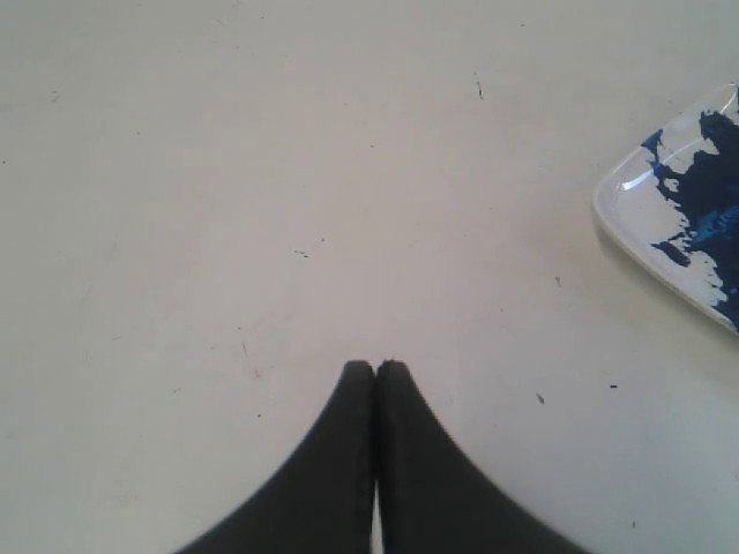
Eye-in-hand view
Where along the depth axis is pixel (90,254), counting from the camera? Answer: That's 325 millimetres.
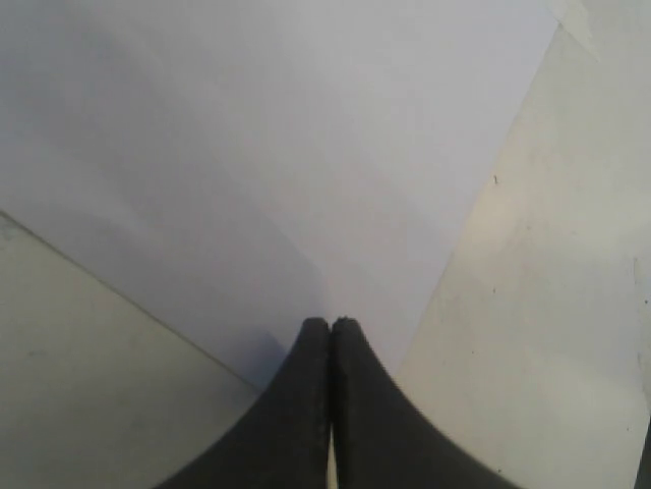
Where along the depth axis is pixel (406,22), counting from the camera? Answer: That's 169 millimetres.
